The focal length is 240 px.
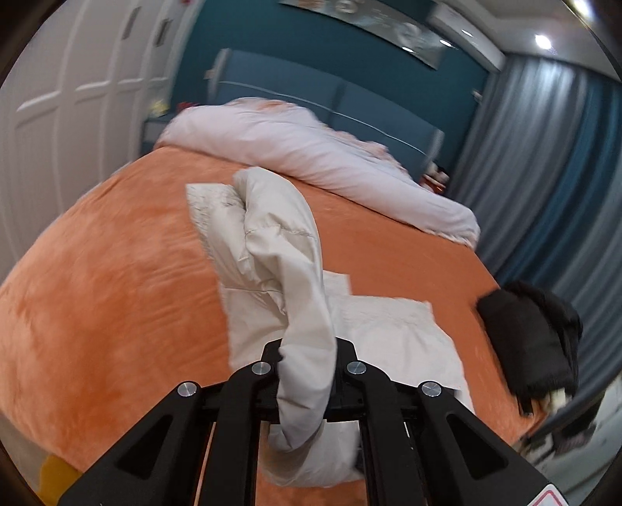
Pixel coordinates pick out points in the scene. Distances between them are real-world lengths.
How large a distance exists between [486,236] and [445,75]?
1.444m

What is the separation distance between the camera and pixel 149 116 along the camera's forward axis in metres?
1.255

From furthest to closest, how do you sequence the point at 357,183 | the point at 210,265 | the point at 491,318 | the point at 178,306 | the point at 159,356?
the point at 357,183, the point at 491,318, the point at 210,265, the point at 178,306, the point at 159,356

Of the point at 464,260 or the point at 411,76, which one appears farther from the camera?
the point at 411,76

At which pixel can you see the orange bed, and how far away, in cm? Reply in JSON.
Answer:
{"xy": [109, 272], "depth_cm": 30.6}

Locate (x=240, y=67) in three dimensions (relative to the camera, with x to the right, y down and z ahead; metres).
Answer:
(-0.525, -1.388, 1.250)

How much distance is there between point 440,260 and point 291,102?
1.414 meters

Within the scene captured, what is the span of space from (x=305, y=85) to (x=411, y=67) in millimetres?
912

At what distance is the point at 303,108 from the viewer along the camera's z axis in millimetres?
1247

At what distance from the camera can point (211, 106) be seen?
832 mm

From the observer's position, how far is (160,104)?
1.280 m

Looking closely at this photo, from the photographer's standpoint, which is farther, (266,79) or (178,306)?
(266,79)

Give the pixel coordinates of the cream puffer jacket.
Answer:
(280, 249)

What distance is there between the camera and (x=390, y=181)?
94.5cm

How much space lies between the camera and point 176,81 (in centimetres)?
133.3

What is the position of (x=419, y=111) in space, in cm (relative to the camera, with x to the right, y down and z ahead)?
(87.4, -123.5, 156.5)

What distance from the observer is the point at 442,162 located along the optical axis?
6.063 feet

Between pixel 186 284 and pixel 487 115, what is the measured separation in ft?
8.154

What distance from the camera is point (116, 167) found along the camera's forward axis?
1126 millimetres
